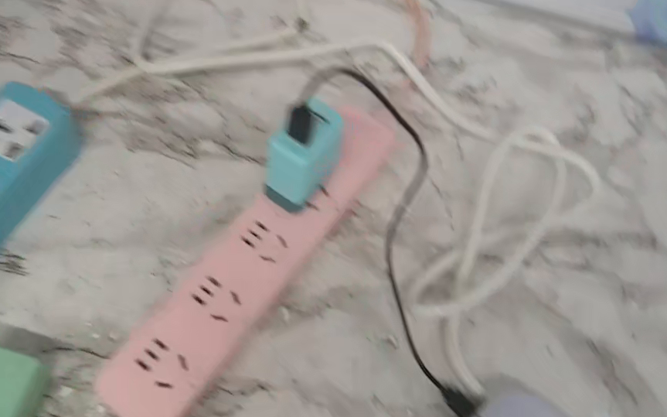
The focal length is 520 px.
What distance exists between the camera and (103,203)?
0.306m

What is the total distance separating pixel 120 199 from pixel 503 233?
246 mm

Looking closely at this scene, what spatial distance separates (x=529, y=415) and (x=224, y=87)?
272 millimetres

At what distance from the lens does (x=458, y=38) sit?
452 millimetres

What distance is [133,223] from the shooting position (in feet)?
0.994

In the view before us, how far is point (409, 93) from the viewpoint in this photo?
0.409 meters

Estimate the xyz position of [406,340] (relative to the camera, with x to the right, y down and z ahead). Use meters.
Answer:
(0.040, 0.072, 0.304)

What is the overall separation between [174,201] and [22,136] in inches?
3.70

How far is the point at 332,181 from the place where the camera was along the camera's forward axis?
0.317 metres

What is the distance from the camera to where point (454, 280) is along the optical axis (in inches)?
13.12

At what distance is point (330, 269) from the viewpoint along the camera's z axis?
0.317 metres

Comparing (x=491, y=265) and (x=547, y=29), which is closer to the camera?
(x=491, y=265)

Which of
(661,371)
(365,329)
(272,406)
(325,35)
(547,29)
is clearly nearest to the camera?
(272,406)

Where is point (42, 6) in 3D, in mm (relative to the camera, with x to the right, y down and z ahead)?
(-221, -141, 380)

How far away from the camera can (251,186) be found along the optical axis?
336 millimetres

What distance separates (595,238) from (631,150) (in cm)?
8.9

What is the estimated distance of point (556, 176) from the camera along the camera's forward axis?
39.6 cm

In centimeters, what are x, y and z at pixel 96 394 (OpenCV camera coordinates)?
(-12.4, 9.1, 24.8)

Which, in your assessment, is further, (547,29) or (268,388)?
(547,29)

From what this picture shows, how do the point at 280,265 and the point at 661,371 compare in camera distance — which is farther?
the point at 661,371

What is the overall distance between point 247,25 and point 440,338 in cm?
26.1

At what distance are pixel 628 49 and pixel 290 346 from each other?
1.246ft

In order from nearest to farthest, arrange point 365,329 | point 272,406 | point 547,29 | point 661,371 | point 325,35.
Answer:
point 272,406 < point 365,329 < point 661,371 < point 325,35 < point 547,29
